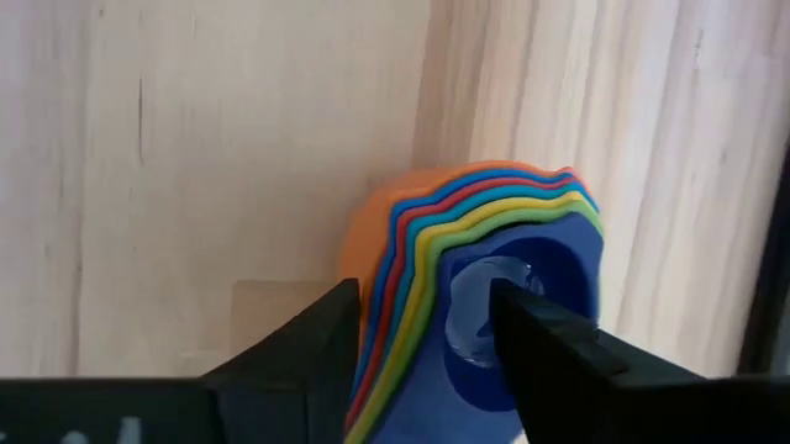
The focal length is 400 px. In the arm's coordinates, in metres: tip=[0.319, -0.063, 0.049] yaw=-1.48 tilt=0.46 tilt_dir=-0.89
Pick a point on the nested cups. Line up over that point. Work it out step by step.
Nested cups: pixel (414, 267)
Going straight down, the gripper lands at: (430, 292)
Error right in the image ≈ -0.009 m
Error up in the image ≈ 0.009 m
Image right, in the arm's axes = (cos(yaw), sin(yaw)) = (cos(-1.48), sin(-1.48)) = (0.091, -0.996)
Image up, in the arm's axes = (-sin(yaw), cos(yaw)) = (0.996, 0.091)
Move = error right × image right + error up × image up = -0.009 × (0.091, -0.996) + 0.009 × (0.996, 0.091) = (0.008, 0.010) m
Goal = tip + move = (0.319, -0.063) + (0.008, 0.010) = (0.327, -0.053) m
Distance to move = √(0.008² + 0.010²) = 0.013 m
Already lined up (within 0.02 m)? 0.013 < 0.02, so yes
